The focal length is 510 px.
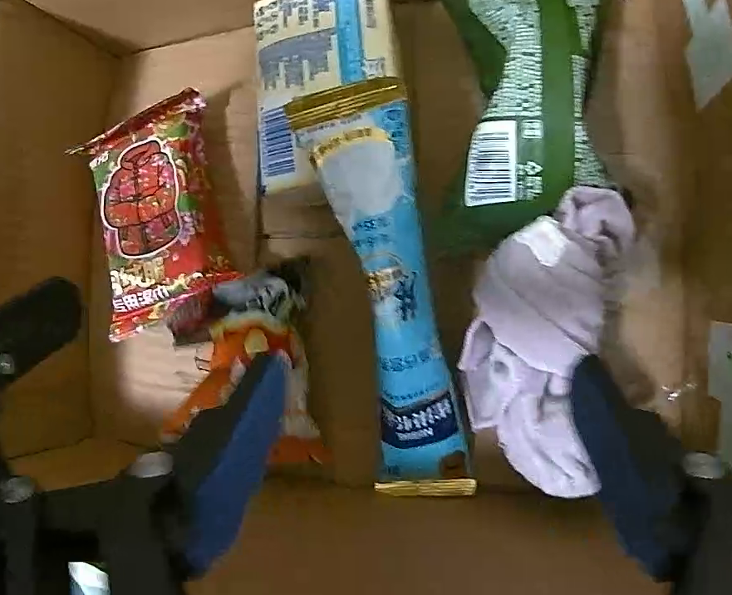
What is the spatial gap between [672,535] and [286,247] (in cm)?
19.6

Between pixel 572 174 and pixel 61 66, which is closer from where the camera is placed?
pixel 572 174

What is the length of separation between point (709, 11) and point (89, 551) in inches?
8.96

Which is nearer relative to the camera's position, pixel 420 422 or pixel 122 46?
pixel 420 422

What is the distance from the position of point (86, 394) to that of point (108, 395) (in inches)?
0.76

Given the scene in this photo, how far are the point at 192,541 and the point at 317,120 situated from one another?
141mm

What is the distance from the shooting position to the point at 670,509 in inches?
2.67

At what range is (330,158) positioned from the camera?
169mm

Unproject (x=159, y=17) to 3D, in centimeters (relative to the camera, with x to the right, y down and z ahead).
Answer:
(-11.7, -14.5, 23.3)

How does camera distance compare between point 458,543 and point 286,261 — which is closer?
point 458,543

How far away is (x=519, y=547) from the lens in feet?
0.511

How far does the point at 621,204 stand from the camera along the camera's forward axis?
0.149 metres

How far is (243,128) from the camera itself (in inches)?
9.31

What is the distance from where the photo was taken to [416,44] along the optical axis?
0.214 meters

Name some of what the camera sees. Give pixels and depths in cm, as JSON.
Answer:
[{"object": "long light-blue pouch", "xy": [396, 295], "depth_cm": 17.5}, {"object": "red snack pack", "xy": [154, 213], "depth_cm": 21.9}, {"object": "green bag", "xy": [528, 104], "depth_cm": 15.2}, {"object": "yellow-blue box pack", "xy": [321, 54], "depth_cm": 17.7}, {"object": "orange panda snack bag", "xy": [235, 341], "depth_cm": 18.9}, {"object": "lilac cloth", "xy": [546, 320], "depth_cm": 15.4}]

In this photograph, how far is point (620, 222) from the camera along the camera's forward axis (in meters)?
0.149

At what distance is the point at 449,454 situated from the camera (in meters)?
0.194

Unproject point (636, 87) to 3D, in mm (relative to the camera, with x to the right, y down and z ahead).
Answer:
(116, -88, 186)
